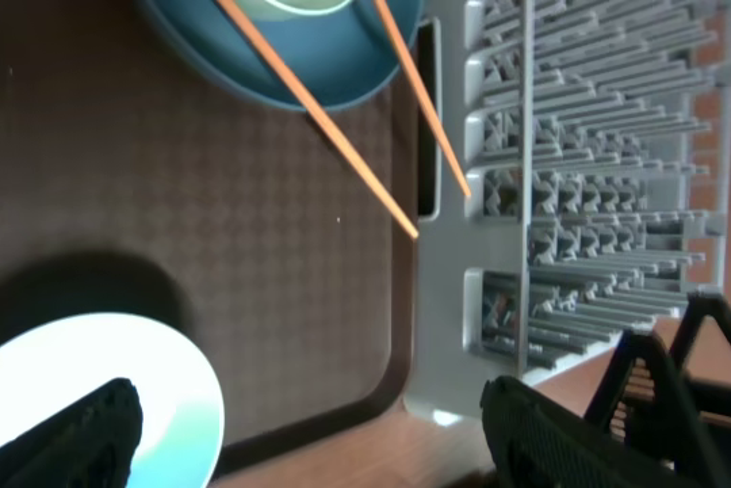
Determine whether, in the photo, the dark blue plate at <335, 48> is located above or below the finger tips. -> In the photo, the dark blue plate at <335, 48> is above the finger tips.
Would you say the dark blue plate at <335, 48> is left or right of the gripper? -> From what I can see, right.
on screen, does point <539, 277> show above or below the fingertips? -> Point <539, 277> appears above the fingertips in the image.
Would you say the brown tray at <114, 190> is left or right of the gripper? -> From what I can see, left.
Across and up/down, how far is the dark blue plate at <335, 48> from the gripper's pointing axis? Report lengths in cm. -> It's 1.7 centimetres to the right and 6.1 centimetres up.
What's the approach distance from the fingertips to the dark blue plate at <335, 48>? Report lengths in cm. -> Something like 24.2 centimetres.
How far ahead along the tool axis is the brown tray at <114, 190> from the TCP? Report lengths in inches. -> 5.9 inches from the fingertips.
